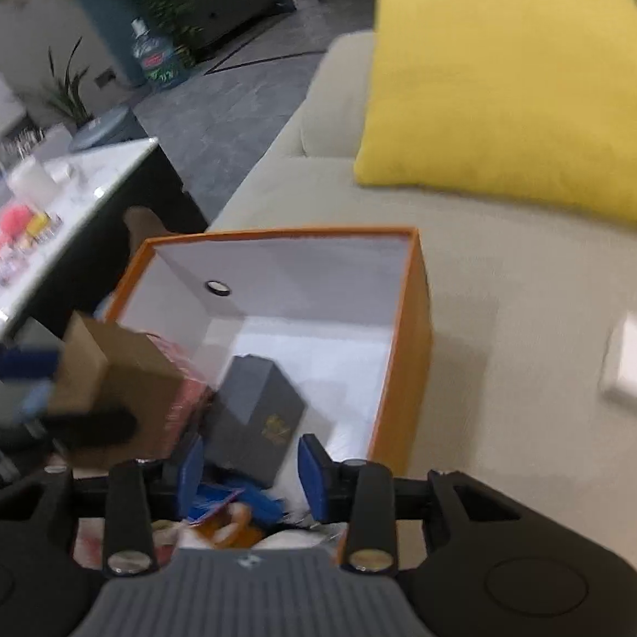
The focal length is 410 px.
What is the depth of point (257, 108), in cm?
164.4
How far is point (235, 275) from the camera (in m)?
0.311
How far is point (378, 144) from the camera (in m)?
0.374
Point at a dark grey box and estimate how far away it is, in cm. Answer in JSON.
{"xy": [258, 414], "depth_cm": 25.1}
